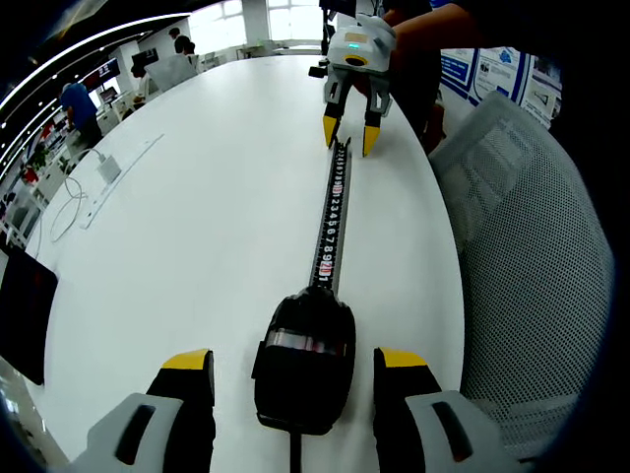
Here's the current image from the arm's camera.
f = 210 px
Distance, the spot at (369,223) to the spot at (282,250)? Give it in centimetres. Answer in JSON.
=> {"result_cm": 9.7}
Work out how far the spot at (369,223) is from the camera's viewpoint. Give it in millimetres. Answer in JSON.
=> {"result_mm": 216}
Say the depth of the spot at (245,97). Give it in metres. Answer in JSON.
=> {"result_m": 0.456}
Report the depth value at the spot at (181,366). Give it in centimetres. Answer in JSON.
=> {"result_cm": 7.5}
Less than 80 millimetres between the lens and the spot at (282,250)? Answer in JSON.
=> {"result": false}
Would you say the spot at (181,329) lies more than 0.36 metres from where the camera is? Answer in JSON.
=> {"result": false}
